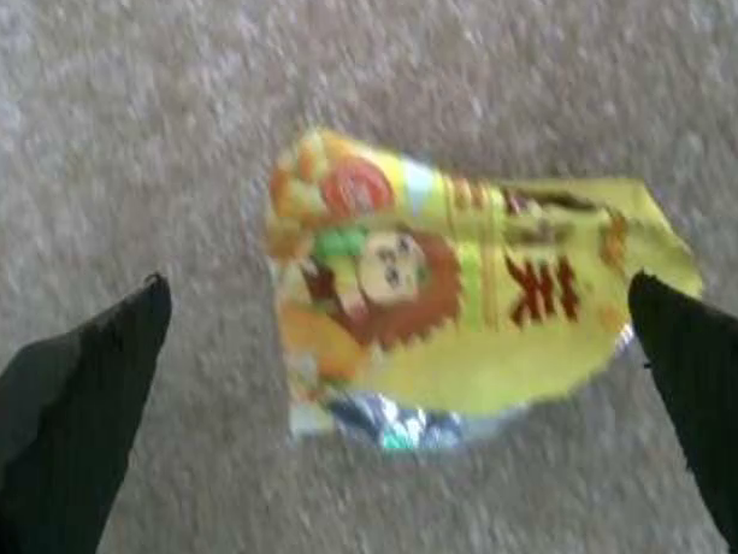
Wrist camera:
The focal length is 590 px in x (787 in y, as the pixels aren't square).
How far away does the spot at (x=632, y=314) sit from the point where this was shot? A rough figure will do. 127 mm.
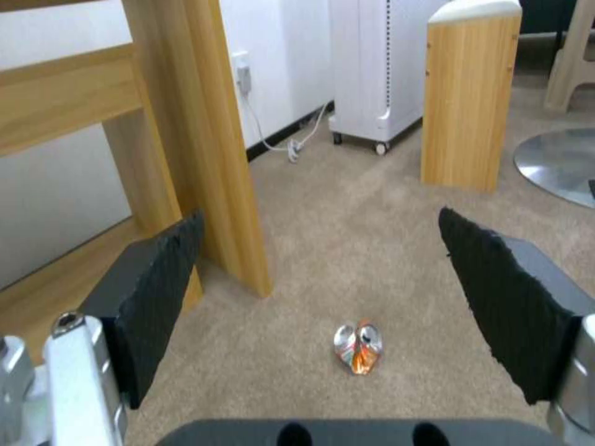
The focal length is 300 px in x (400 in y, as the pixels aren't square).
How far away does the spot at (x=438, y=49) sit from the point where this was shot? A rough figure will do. 890 mm.
